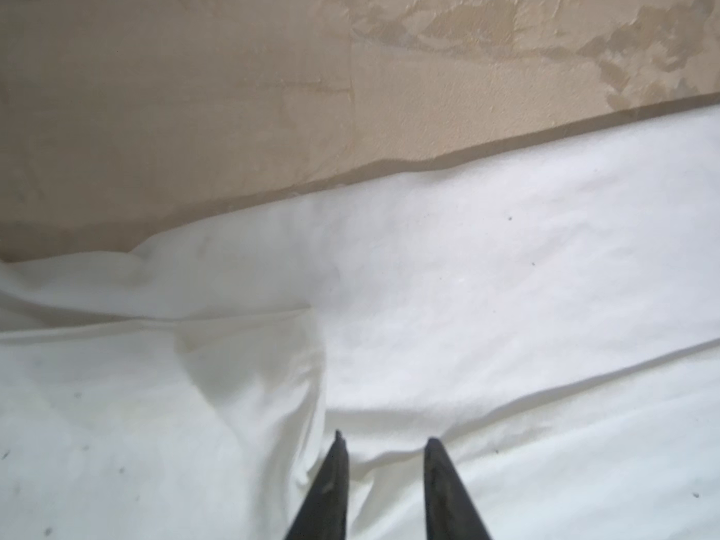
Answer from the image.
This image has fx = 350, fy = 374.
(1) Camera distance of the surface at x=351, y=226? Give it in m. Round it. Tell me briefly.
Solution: 0.15 m.
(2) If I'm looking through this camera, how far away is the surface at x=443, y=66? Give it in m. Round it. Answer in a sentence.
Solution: I'd estimate 0.15 m.
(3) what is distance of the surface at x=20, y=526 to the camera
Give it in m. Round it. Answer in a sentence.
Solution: The surface at x=20, y=526 sits about 0.16 m away.
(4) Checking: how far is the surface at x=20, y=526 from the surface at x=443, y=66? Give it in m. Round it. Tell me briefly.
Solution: Best guess: 0.25 m.
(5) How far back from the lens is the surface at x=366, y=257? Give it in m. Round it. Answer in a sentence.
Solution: Its depth is about 0.15 m.
